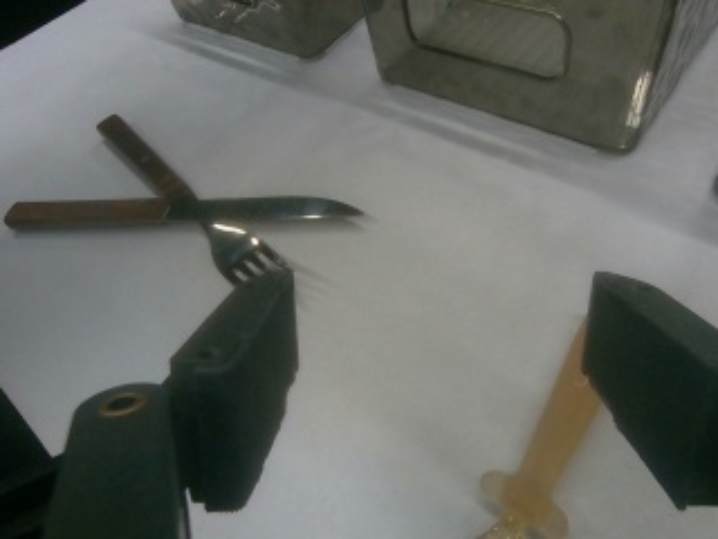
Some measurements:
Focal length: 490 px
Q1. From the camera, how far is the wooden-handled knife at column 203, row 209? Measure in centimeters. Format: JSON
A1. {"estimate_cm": 25.1}

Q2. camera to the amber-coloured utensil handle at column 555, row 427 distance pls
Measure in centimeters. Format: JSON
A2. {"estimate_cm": 15.2}

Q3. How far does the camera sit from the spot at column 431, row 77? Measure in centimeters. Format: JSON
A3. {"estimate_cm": 25.7}

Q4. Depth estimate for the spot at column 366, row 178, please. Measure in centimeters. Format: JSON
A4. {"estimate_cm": 24.6}

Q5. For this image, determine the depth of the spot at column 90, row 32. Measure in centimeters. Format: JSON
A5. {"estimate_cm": 41.4}

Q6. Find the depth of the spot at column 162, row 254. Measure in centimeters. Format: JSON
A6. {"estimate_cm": 24.8}

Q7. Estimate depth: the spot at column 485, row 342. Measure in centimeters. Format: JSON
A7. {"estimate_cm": 18.1}

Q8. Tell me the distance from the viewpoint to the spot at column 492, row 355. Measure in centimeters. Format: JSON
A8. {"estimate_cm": 17.8}

